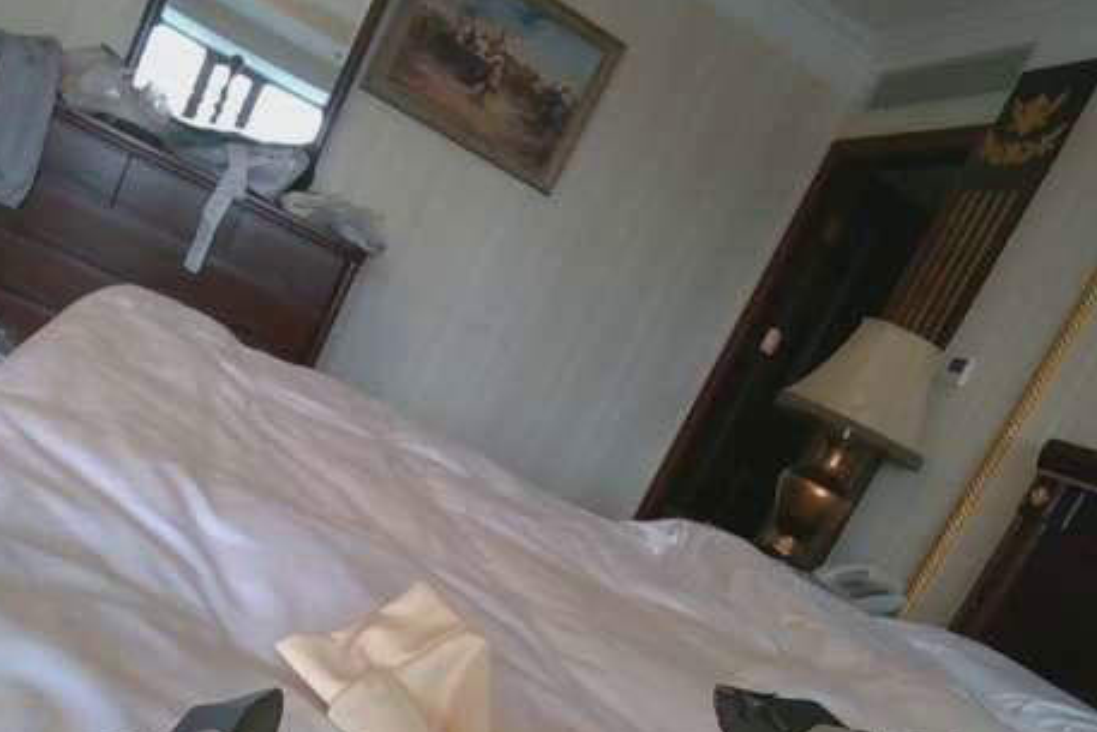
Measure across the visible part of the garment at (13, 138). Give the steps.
Physical span ≈ 49.0 cm
Edge pixels: (13, 34), (13, 207)
Span in the image = 207 - 34 = 173 px
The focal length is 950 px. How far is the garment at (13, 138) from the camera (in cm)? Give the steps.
Distance = focal length * physical span / span in the image = 950 * 49.0 / 173 = 269.1 cm
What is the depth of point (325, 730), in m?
0.464
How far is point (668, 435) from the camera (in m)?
3.994
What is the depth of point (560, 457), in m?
3.918
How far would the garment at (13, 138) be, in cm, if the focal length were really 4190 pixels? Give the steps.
Distance = focal length * physical span / span in the image = 4190 * 49.0 / 173 = 1186.8 cm
